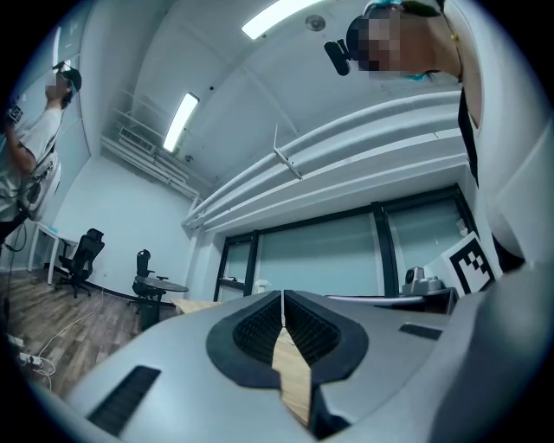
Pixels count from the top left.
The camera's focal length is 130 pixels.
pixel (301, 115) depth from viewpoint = 161.4 cm.
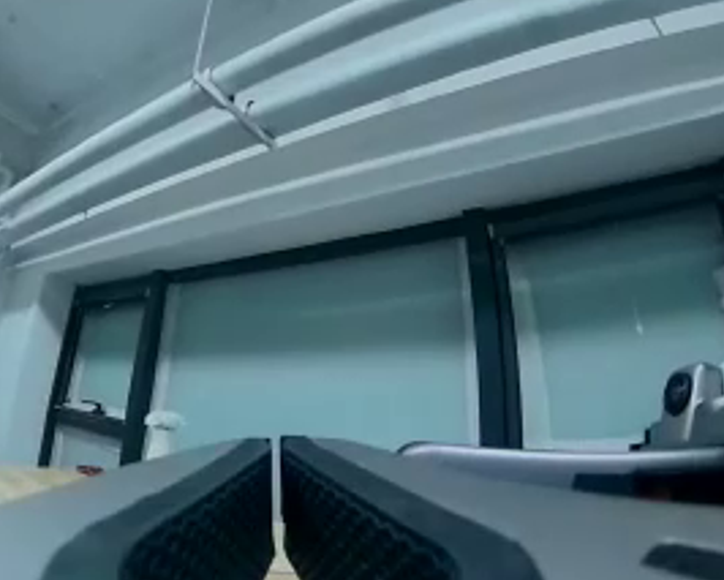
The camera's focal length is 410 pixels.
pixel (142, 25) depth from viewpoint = 196.2 cm.
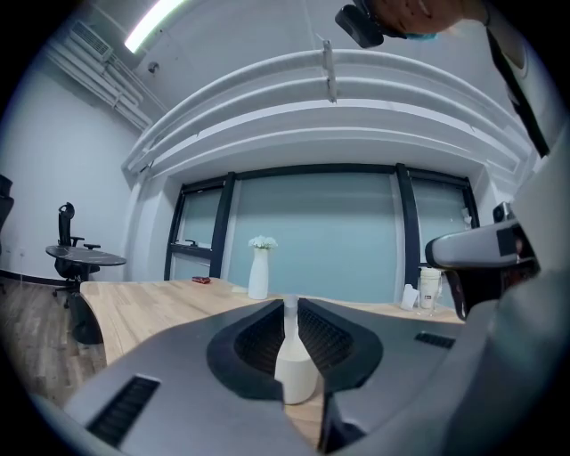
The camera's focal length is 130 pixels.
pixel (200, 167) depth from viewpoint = 123.3 cm.
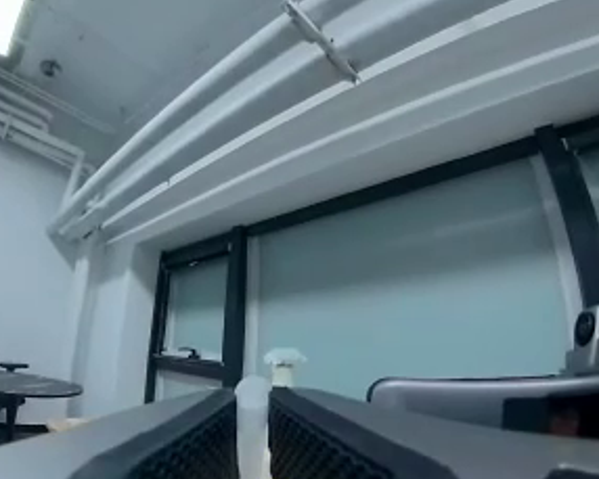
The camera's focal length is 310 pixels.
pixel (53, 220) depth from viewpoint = 233.4 cm.
